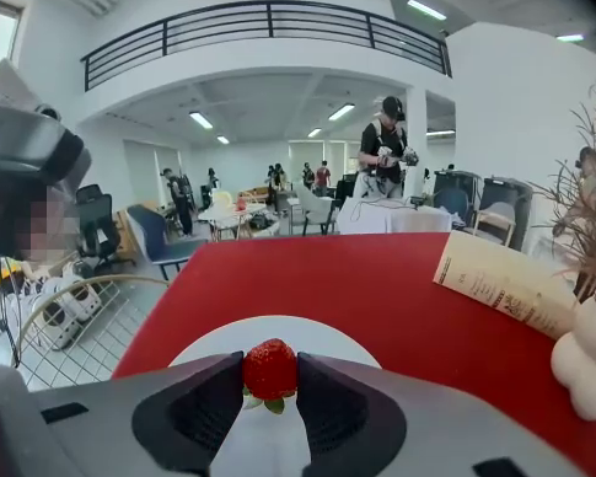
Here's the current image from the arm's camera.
- viewer distance to the white plate at pixel (x=336, y=338): 0.4 feet
- the red strawberry at pixel (x=270, y=369) camera distance: 0.3 feet
- distance between the red strawberry at pixel (x=270, y=369) and the white plate at pixel (x=336, y=338): 0.2 feet
- the spot at (x=339, y=216) distance from the spot at (x=289, y=111): 11.9 feet
